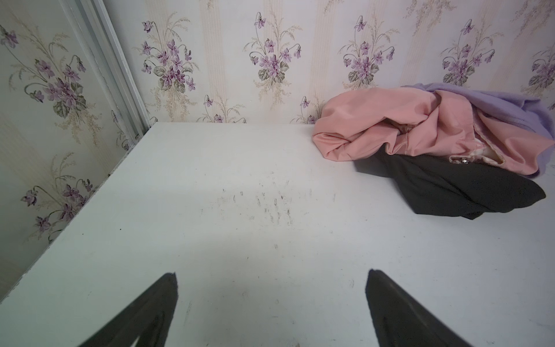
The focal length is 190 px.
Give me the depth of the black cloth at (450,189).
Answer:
11.0 in
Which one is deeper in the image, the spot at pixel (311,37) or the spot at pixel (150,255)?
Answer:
the spot at pixel (311,37)
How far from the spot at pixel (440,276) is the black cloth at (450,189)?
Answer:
4.8 in
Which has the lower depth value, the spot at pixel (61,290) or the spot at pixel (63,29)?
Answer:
the spot at pixel (61,290)
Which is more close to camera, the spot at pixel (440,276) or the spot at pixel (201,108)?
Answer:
the spot at pixel (440,276)
